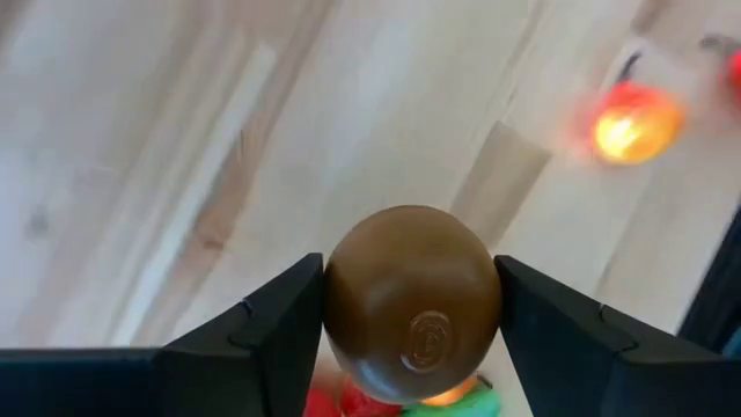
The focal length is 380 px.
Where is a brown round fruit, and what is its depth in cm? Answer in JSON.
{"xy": [412, 293], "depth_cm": 8.4}
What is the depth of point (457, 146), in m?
0.168
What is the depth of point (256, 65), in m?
0.152
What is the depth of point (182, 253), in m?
0.151
